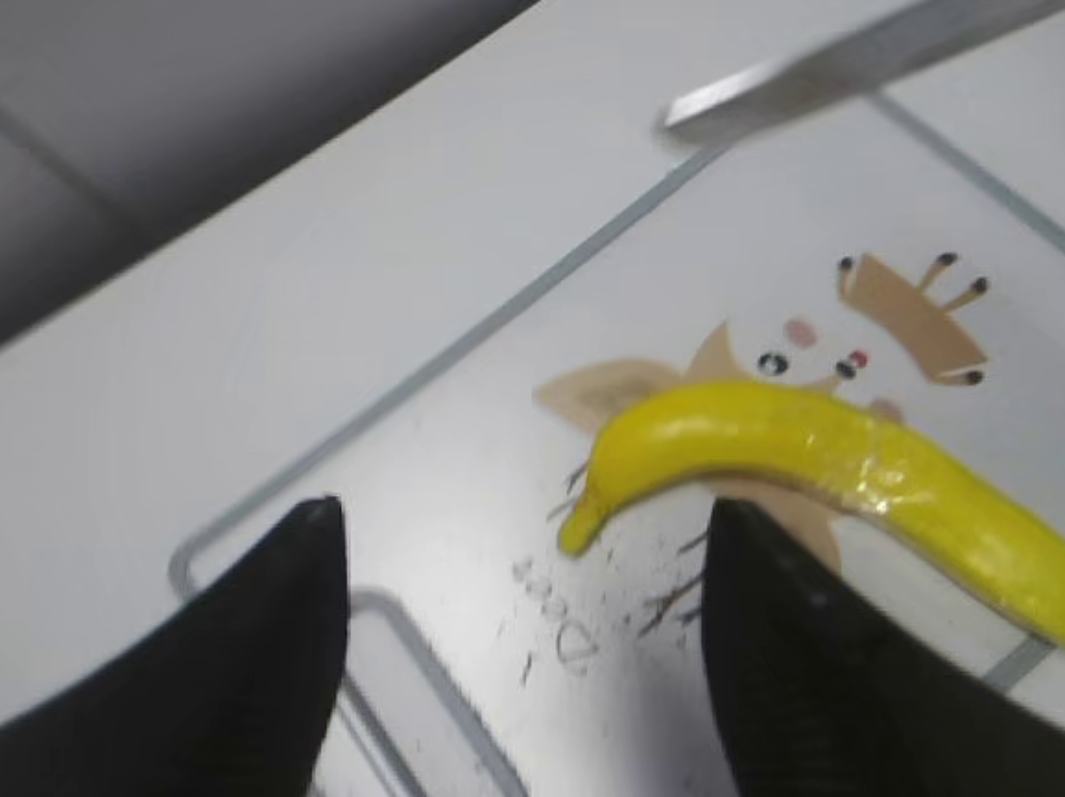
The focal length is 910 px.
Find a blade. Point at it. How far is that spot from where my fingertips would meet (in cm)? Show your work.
Where the fingertips would meet: pixel (519, 563), depth ≈ 12.0 cm
Blade: pixel (872, 50), depth ≈ 42.2 cm
Forward = object depth - fingertip depth = 42.2 - 12.0 = 30.2 cm
Right of the fingertips ≈ 16.8 cm
Down from the fingertips ≈ -15.8 cm
Distance = √(forward² + right² + down²) = √(30.2² + 16.8² + (-15.8)²) = 38.0 cm
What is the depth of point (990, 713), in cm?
7.4
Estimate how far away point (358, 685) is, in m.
0.33
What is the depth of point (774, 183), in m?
0.40
